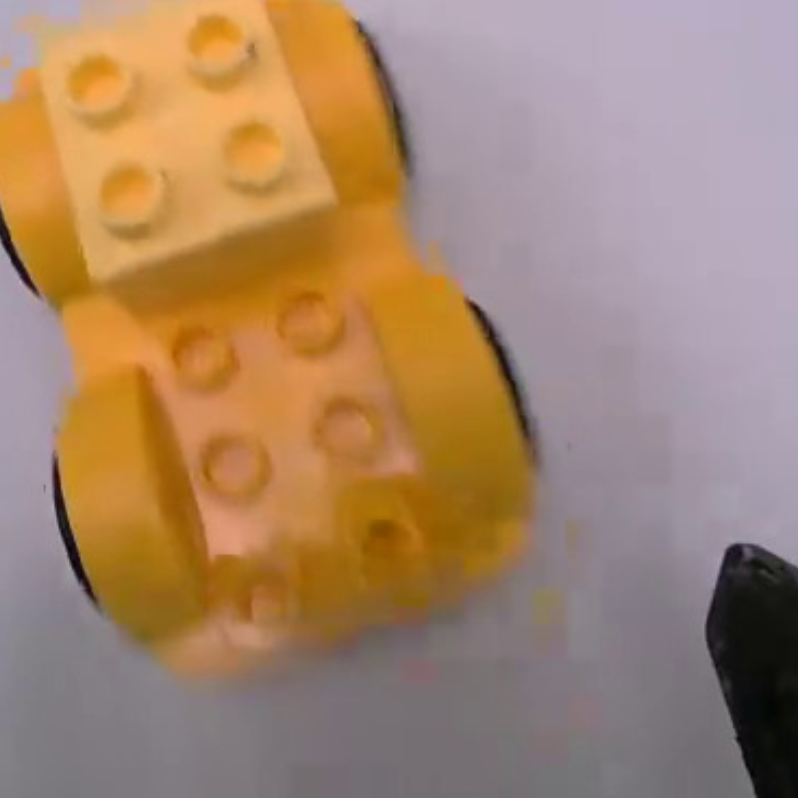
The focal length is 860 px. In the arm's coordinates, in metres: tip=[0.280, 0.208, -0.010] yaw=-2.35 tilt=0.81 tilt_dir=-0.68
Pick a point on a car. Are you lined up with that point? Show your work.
Car: at (279, 459)
Going straight down, the gripper lands at: (307, 598)
Gap right in the image ≈ -0.003 m
Gap up in the image ≈ 0.016 m
Image right, in the arm's axes = (cos(yaw), sin(yaw)) = (cos(-2.35), sin(-2.35)) = (-0.703, -0.711)
Image up, in the arm's axes = (-sin(yaw), cos(yaw)) = (0.711, -0.703)
Move = gap right · image right + gap up · image up = -0.003 · (-0.703, -0.711) + 0.016 · (0.711, -0.703) = (0.013, -0.009) m
Target = tip + move = (0.280, 0.208) + (0.013, -0.009) = (0.293, 0.199) m
Length of the move = √(0.013² + (-0.009)²) = 0.016 m
Lined up (within 0.02 m)? 0.016 < 0.02, so yes
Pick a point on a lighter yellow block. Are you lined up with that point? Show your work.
Lighter yellow block: at (177, 131)
Going straight down, the gripper lands at: (307, 598)
Gap right in the image ≈ -0.015 m
Gap up in the image ≈ 0.055 m
Image right, in the arm's axes = (cos(yaw), sin(yaw)) = (cos(-2.35), sin(-2.35)) = (-0.703, -0.711)
Image up, in the arm's axes = (-sin(yaw), cos(yaw)) = (0.711, -0.703)
Move = gap right · image right + gap up · image up = -0.015 · (-0.703, -0.711) + 0.055 · (0.711, -0.703) = (0.050, -0.028) m
Target = tip + move = (0.280, 0.208) + (0.050, -0.028) = (0.330, 0.180) m
Length of the move = √(0.050² + (-0.028)²) = 0.057 m
Lined up (within 0.02 m)? 0.057 ≥ 0.02, so no
